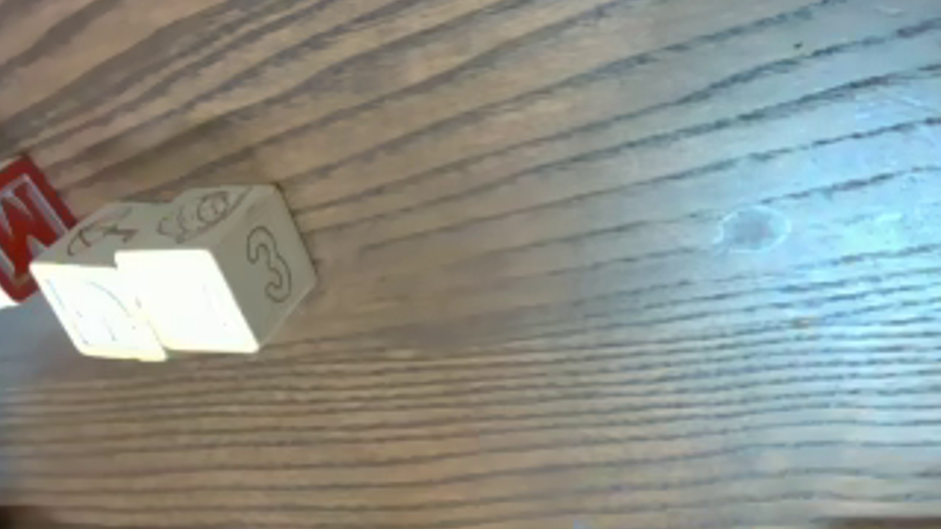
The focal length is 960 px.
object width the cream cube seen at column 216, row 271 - 4 cm.
